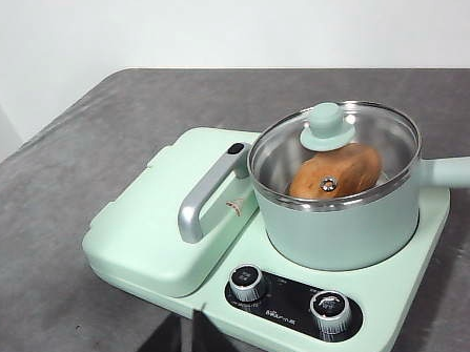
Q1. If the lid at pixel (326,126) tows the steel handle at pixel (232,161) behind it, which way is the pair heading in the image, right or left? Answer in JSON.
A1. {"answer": "right"}

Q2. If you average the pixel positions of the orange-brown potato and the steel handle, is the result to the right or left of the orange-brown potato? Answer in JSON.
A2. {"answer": "left"}

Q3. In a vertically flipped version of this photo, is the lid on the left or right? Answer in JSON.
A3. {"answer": "right"}

